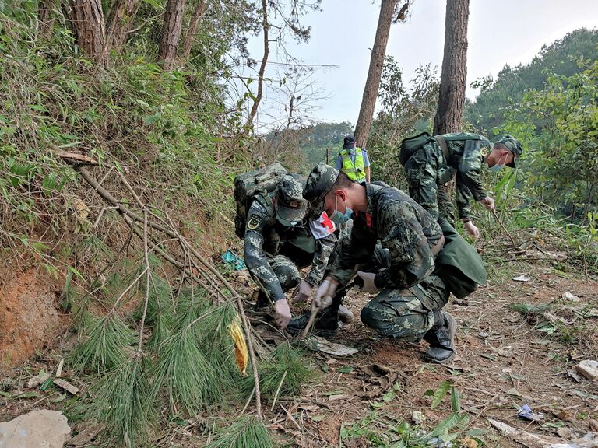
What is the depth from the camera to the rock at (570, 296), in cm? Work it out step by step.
Opposite edges: (562, 293), (579, 301)
True size across the line of sight ≈ 16.4 cm
Size in the image = √((579 - 562)² + (301 - 293)²) = 19 px
Focal length ≈ 400 px
Depth = focal length · true size / size in the image = 400 · 16.4 / 19 = 345.3 cm
